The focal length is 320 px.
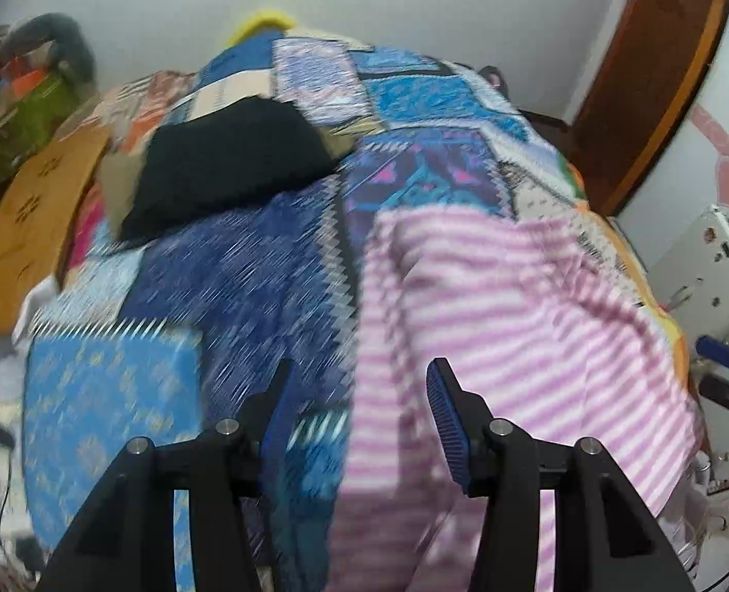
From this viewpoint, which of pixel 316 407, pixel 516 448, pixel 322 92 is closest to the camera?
pixel 516 448

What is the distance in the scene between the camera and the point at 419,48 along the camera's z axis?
124.4 centimetres

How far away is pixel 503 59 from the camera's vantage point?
52.83 inches

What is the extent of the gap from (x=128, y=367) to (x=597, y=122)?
2509 millimetres

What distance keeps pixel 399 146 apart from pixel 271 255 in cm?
19.2

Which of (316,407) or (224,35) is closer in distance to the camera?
(316,407)

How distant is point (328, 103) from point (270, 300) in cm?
42.6

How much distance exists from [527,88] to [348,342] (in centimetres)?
220.5

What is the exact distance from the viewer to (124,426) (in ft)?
0.54

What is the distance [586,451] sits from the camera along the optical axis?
6.1 cm

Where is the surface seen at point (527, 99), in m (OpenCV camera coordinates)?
(1.108, -1.319, 1.623)

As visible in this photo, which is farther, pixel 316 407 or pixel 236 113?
pixel 236 113

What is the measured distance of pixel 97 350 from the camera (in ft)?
0.60

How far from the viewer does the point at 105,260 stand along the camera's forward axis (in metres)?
0.27

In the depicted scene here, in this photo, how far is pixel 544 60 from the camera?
1.33 meters

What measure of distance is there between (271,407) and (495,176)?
0.34m

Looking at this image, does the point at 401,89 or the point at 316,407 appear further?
the point at 401,89

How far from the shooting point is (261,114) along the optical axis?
1.165ft

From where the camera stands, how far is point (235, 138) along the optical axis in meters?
0.32

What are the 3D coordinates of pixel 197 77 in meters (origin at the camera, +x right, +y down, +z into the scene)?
(-0.423, -0.549, 0.573)

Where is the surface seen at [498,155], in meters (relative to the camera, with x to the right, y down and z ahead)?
(0.168, -0.175, 0.343)

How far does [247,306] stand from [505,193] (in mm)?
294

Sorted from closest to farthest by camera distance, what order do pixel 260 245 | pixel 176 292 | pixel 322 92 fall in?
1. pixel 176 292
2. pixel 260 245
3. pixel 322 92
